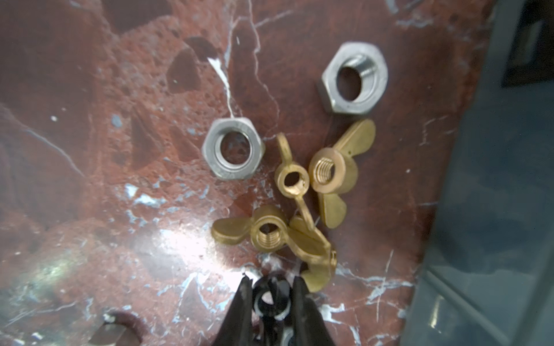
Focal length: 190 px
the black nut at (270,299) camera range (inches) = 4
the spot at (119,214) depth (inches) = 4
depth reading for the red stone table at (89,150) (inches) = 4
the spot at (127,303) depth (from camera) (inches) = 4
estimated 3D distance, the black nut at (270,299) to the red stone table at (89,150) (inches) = 4
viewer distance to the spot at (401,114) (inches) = 4
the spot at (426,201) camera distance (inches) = 4
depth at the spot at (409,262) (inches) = 4
